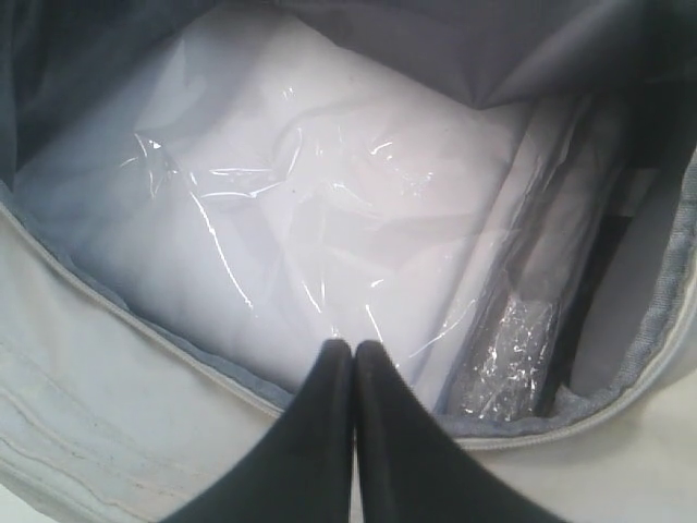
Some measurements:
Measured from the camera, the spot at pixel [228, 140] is 30.3cm away.
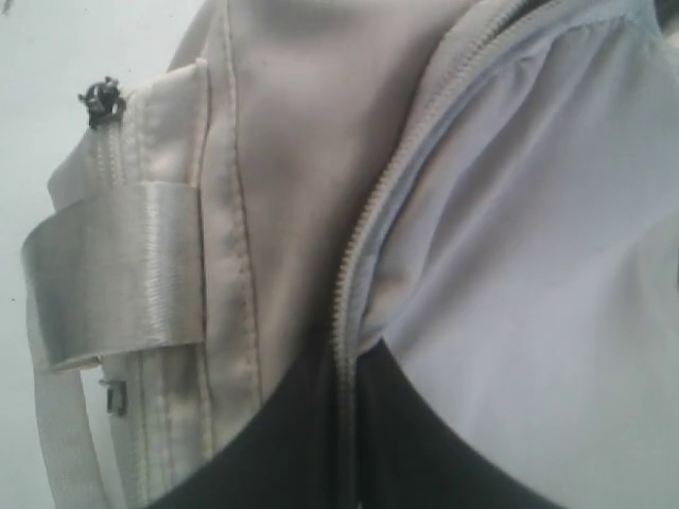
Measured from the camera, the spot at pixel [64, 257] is 12.4cm away.
